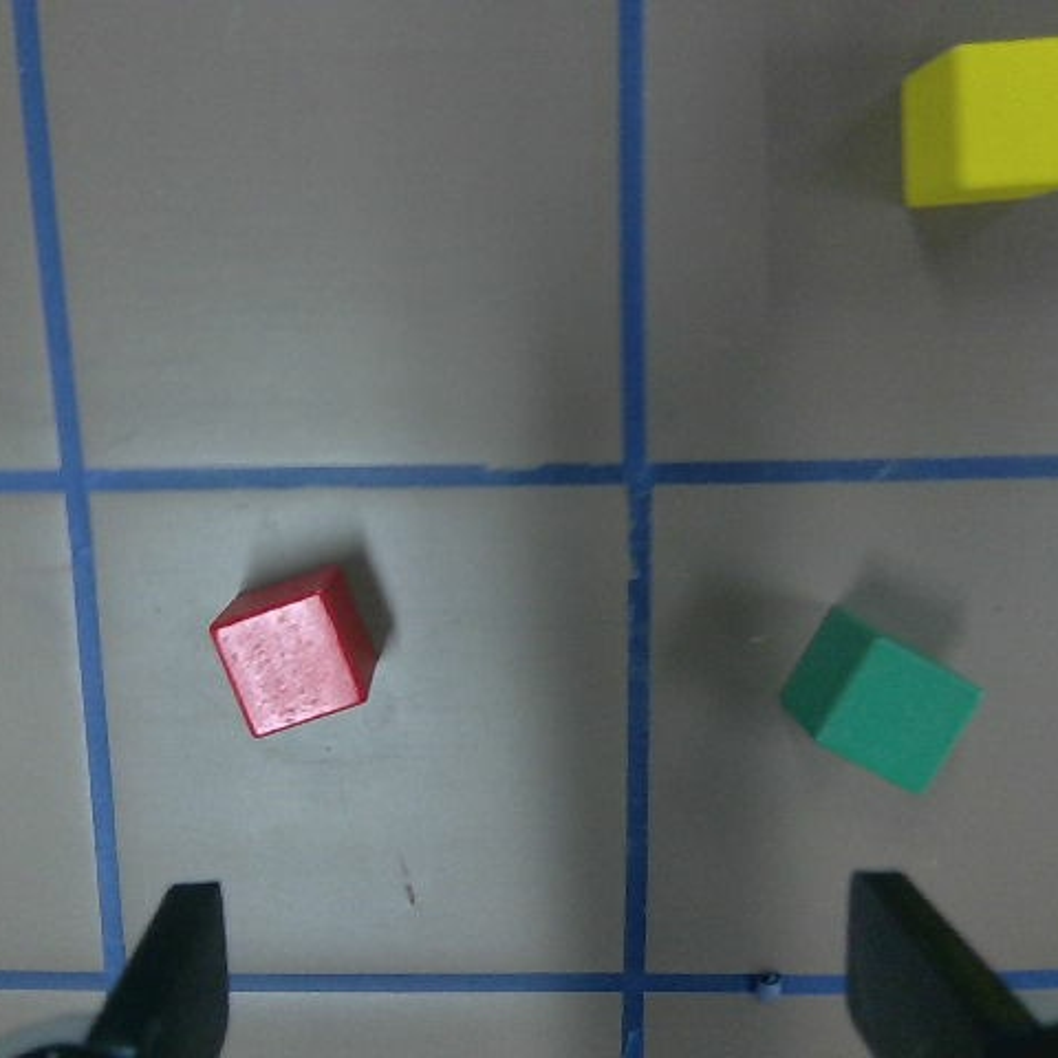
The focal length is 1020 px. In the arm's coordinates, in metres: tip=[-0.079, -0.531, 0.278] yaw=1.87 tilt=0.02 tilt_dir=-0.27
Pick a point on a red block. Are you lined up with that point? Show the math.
Red block: at (294, 644)
Going straight down, the gripper lands at: (490, 578)
Error right in the picture ≈ -0.078 m
Error up in the picture ≈ -0.017 m
Picture right, in the arm's axes = (cos(yaw), sin(yaw)) = (cos(1.87), sin(1.87)) = (-0.295, 0.956)
Picture up, in the arm's axes = (-sin(yaw), cos(yaw)) = (-0.956, -0.295)
Move = error right × picture right + error up × picture up = -0.078 × (-0.295, 0.956) + (-0.017) × (-0.956, -0.295) = (0.039, -0.070) m
Goal = tip + move = (-0.079, -0.531) + (0.039, -0.070) = (-0.040, -0.601) m
Distance to move = √(0.039² + (-0.070)²) = 0.080 m
Lined up (within 0.02 m)? 0.080 ≥ 0.02, so no
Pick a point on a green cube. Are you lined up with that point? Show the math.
Green cube: at (876, 704)
Going straight down, the gripper lands at: (490, 578)
Error right in the picture ≈ 0.147 m
Error up in the picture ≈ -0.043 m
Picture right, in the arm's axes = (cos(yaw), sin(yaw)) = (cos(1.87), sin(1.87)) = (-0.295, 0.956)
Picture up, in the arm's axes = (-sin(yaw), cos(yaw)) = (-0.956, -0.295)
Move = error right × picture right + error up × picture up = 0.147 × (-0.295, 0.956) + (-0.043) × (-0.956, -0.295) = (-0.002, 0.153) m
Goal = tip + move = (-0.079, -0.531) + (-0.002, 0.153) = (-0.081, -0.378) m
Distance to move = √((-0.002)² + 0.153²) = 0.153 m
Lined up (within 0.02 m)? 0.153 ≥ 0.02, so no
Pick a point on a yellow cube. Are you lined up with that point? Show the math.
Yellow cube: at (999, 111)
Going straight down, the gripper lands at: (490, 578)
Error right in the picture ≈ 0.181 m
Error up in the picture ≈ 0.174 m
Picture right, in the arm's axes = (cos(yaw), sin(yaw)) = (cos(1.87), sin(1.87)) = (-0.295, 0.956)
Picture up, in the arm's axes = (-sin(yaw), cos(yaw)) = (-0.956, -0.295)
Move = error right × picture right + error up × picture up = 0.181 × (-0.295, 0.956) + 0.174 × (-0.956, -0.295) = (-0.220, 0.122) m
Goal = tip + move = (-0.079, -0.531) + (-0.220, 0.122) = (-0.299, -0.409) m
Distance to move = √((-0.220)² + 0.122²) = 0.252 m
Lined up (within 0.02 m)? 0.252 ≥ 0.02, so no
